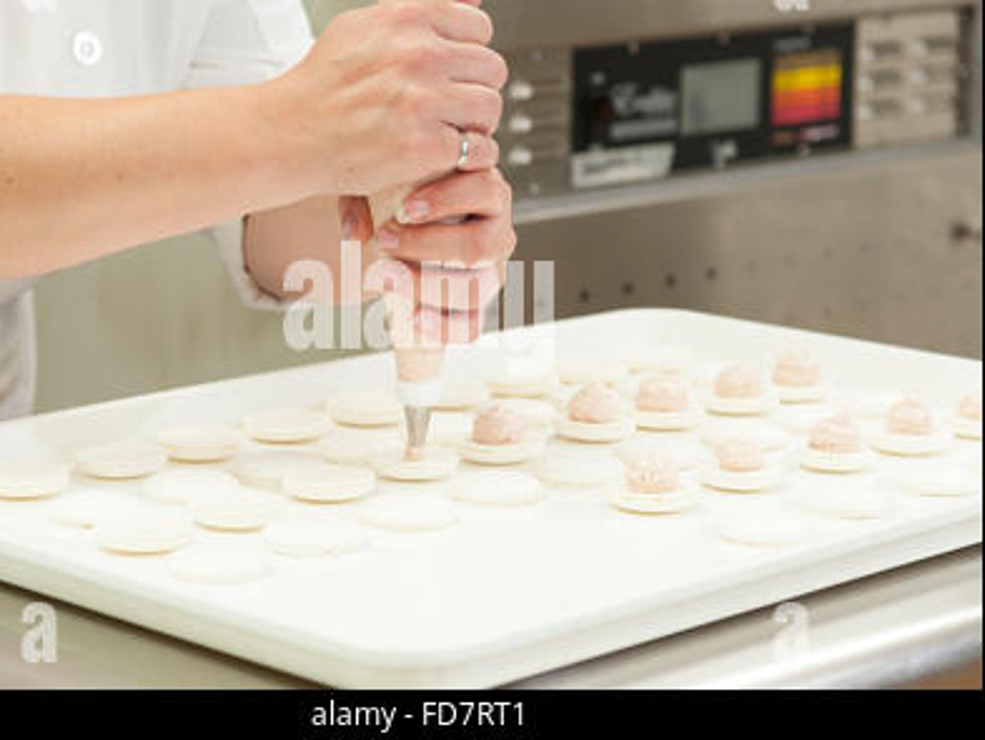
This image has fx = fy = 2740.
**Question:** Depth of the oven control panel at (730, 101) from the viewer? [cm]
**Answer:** Around 224.5 cm.

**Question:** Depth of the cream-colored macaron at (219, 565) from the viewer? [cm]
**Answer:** Around 115.7 cm.

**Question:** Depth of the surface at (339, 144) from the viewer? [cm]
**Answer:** Around 128.2 cm.

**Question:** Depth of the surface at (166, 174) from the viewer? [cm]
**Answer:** Around 128.7 cm.

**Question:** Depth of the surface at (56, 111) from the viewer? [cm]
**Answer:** Around 129.1 cm.

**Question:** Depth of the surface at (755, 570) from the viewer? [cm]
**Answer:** Around 115.0 cm.

